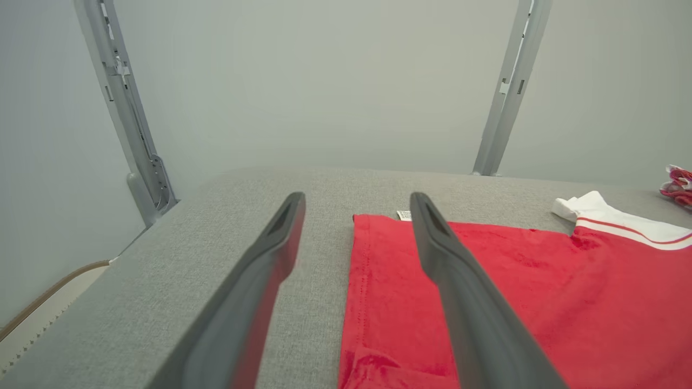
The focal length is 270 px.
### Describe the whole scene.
A red cloth item with a white, red-striped edge lies on the right side of a grey, fabric-like surface, and a bit of red and white material shows at the far right. Two dark gripper fingers reach in from the bottom. Behind the surface are a plain pale wall and two slanted grey metal rails.

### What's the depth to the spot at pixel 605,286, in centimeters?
24.1

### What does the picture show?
A two-fingered gripper is held over a grey surface with a red and white piece of cloth lying on it.

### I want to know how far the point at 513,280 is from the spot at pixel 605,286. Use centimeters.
9.0

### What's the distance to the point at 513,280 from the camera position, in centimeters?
24.7

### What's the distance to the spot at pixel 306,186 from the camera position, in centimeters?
40.0

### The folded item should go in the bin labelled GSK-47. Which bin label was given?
The bin label is GSK-47.

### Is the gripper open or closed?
The gripper is open.

